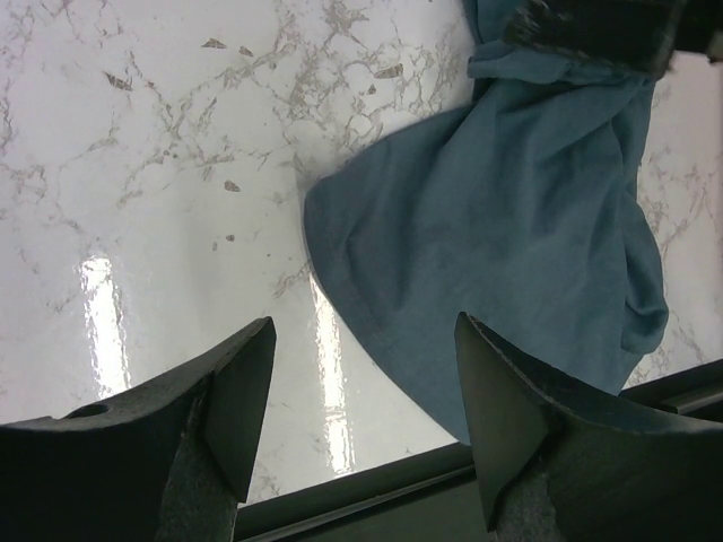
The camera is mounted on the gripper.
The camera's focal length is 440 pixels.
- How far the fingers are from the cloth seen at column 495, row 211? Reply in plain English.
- Straight-line range from the fingertips to the cloth seen at column 495, row 211: 0.208 metres.
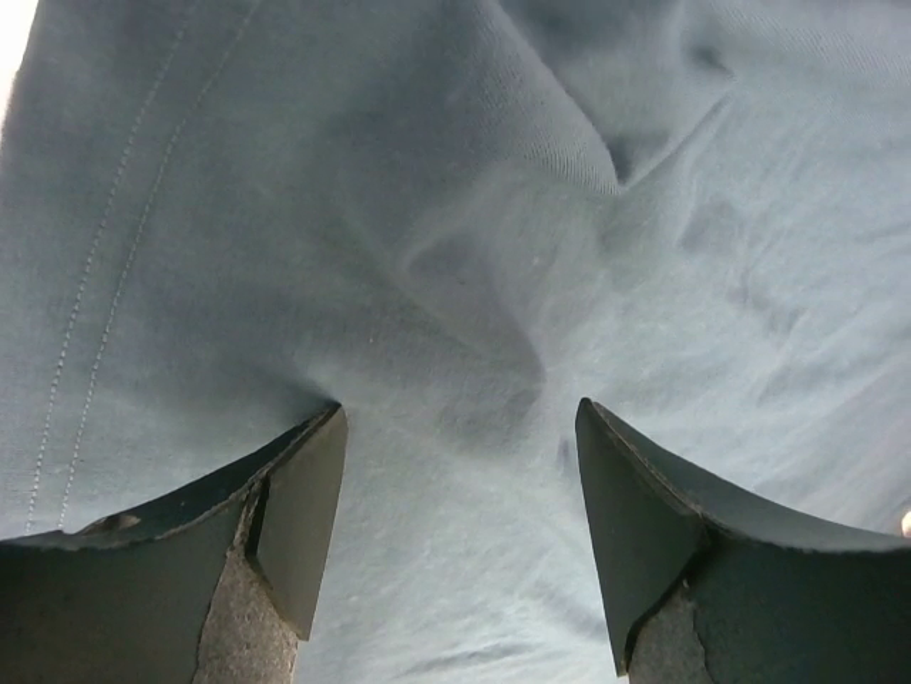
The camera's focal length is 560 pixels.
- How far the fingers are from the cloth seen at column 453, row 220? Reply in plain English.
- Straight-line range from the fingertips to the cloth seen at column 453, row 220: 0.052 metres.
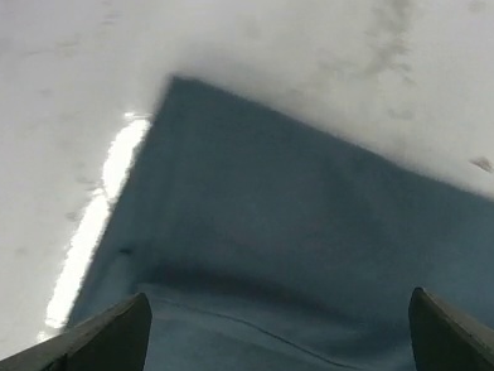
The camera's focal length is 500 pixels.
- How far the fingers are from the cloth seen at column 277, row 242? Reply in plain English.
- Straight-line range from the fingertips to the cloth seen at column 277, row 242: 0.114 metres.
